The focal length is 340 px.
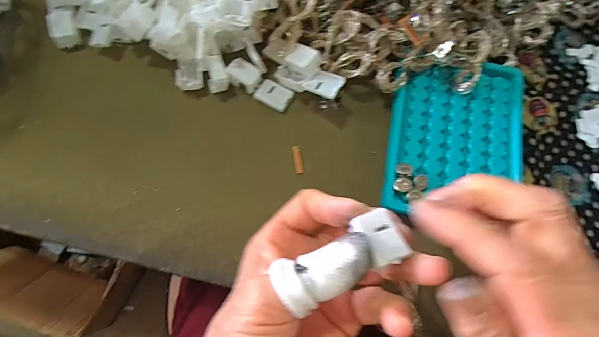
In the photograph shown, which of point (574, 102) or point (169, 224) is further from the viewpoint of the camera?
point (574, 102)

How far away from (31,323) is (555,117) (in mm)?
789

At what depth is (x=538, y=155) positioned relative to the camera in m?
0.262

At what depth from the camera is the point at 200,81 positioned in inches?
10.83

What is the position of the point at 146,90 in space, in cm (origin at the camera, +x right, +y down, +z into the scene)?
(-12.5, -6.4, 27.8)

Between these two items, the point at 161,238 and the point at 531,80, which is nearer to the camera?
the point at 161,238

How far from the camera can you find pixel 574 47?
0.298 meters

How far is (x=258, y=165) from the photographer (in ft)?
0.867

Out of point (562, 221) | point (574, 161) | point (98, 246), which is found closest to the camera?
point (562, 221)

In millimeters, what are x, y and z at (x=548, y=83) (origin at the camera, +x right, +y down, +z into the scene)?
(206, -70, 281)

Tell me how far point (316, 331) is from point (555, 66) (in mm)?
290

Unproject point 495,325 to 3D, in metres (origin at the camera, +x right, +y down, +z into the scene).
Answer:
(0.080, 0.064, 0.139)

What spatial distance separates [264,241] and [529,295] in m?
0.127

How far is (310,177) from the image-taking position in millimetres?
262

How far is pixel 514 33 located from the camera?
0.911 ft

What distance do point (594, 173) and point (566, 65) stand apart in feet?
0.310

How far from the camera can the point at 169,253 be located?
0.794 feet

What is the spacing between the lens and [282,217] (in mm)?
202

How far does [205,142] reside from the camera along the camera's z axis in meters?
0.268

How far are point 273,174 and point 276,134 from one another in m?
0.033

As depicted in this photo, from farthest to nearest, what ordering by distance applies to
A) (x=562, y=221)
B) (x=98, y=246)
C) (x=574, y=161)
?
(x=574, y=161), (x=98, y=246), (x=562, y=221)

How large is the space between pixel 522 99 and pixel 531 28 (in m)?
0.062

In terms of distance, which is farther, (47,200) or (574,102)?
(574,102)
